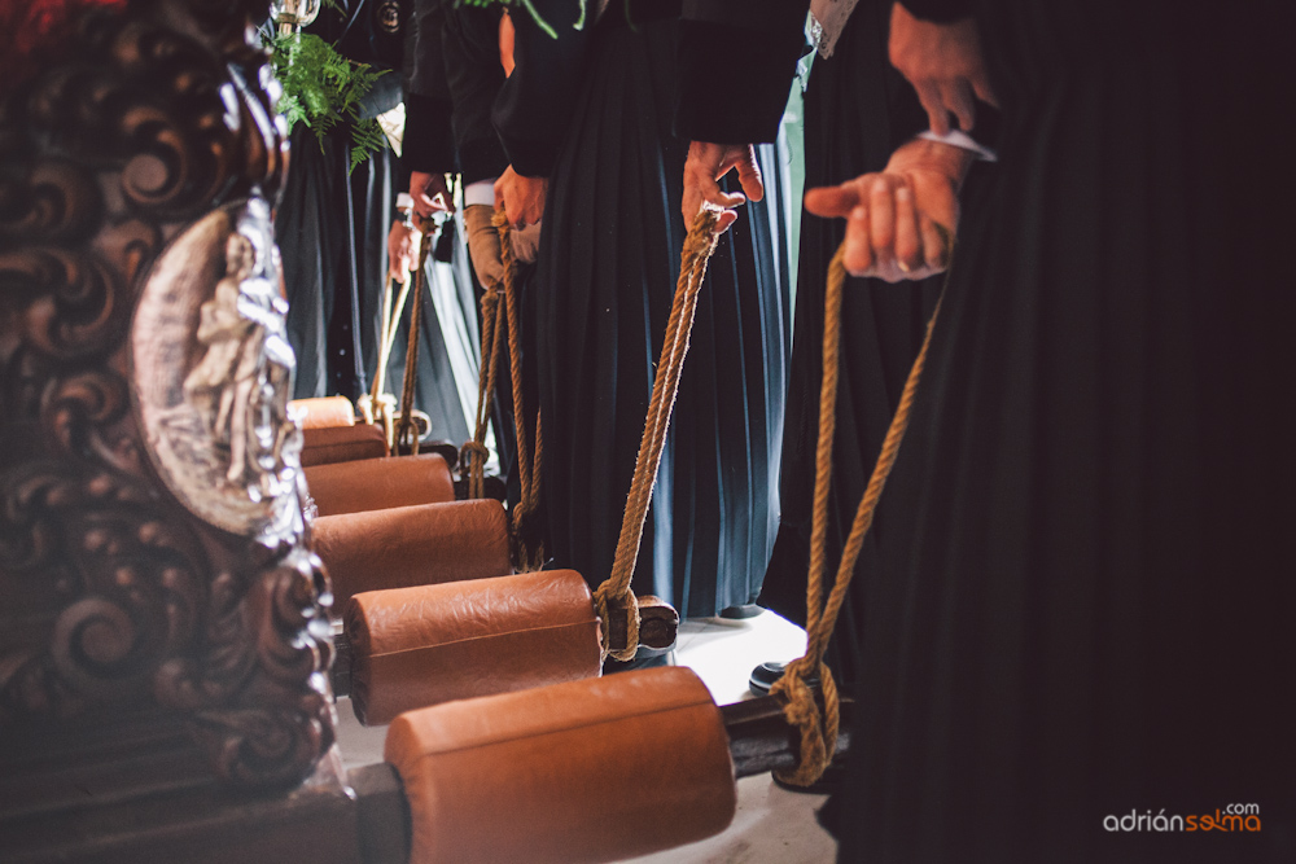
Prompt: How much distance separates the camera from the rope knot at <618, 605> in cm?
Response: 142

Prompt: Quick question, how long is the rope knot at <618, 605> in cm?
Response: 10

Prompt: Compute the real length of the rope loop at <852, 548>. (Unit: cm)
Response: 56

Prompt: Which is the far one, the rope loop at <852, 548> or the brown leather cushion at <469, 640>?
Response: brown leather cushion

